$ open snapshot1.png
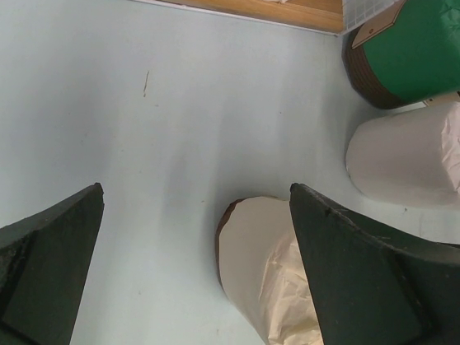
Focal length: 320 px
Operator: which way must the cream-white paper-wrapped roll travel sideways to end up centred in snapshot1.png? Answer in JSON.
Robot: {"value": "left"}
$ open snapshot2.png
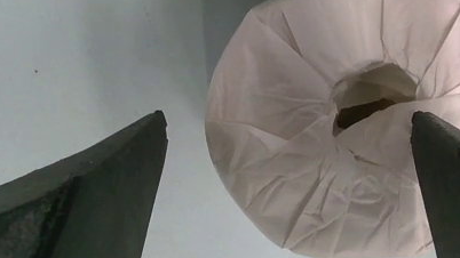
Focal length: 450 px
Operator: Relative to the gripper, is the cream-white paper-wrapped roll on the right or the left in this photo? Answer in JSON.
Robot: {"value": "right"}
